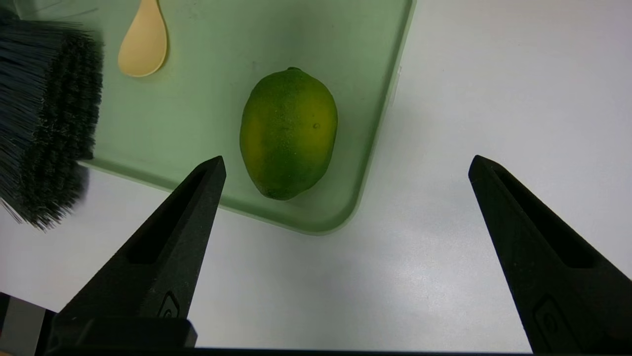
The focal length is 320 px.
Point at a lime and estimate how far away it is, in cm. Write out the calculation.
Pixel: (289, 132)
Endpoints: (274, 198), (300, 69)
Size in pixels = sqrt((300 - 274)**2 + (198 - 69)**2) = 132 px
Physical size ~ 8.2 cm
Distance = focal length * physical size / size in pixels = 320 * 8.2 / 132 = 19.9 cm
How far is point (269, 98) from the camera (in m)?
0.187
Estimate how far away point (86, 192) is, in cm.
27.8
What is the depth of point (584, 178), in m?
0.224
